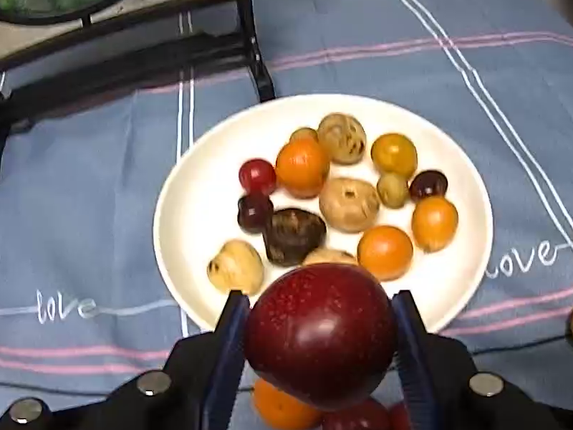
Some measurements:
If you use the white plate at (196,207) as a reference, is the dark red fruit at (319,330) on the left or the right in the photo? Right
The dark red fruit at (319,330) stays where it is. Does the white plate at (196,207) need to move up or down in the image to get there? Down
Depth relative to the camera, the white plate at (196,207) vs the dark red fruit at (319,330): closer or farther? Farther
